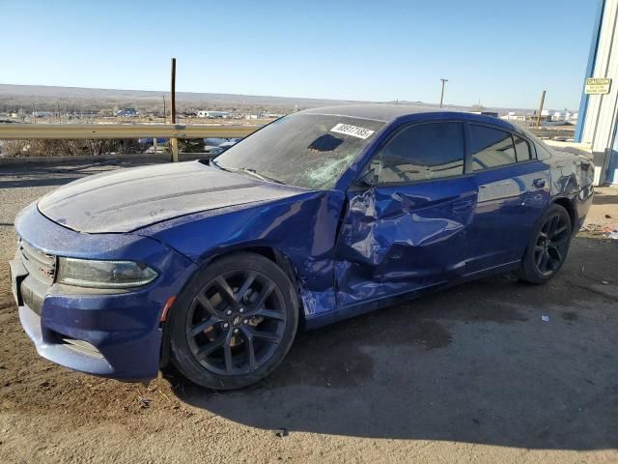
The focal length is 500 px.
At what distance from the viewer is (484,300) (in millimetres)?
4465

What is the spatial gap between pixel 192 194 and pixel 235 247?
0.53 m

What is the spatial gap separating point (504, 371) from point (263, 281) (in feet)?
5.63

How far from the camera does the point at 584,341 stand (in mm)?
3760

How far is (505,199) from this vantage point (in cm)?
414

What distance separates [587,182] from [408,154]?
256 cm

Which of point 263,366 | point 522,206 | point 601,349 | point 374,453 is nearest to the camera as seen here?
point 374,453

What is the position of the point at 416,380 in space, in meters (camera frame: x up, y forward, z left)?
(-0.92, 3.11, -0.67)

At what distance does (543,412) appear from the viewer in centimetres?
285

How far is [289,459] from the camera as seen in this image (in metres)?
2.38

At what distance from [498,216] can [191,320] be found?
2.68 metres

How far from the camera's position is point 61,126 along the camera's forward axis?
10531 mm

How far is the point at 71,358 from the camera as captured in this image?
8.31ft

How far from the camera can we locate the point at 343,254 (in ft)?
10.5

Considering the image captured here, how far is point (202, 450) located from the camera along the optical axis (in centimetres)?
241

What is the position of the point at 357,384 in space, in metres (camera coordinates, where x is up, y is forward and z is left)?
(-0.92, 3.03, -0.30)

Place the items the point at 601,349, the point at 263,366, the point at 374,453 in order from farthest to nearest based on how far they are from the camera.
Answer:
the point at 601,349, the point at 263,366, the point at 374,453

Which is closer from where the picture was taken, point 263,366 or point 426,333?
point 263,366

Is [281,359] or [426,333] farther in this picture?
[426,333]

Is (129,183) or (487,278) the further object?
(487,278)

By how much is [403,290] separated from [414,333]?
37 centimetres

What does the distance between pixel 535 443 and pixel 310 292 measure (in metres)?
1.47

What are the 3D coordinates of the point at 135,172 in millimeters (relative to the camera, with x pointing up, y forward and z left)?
(450, 3785, 1314)
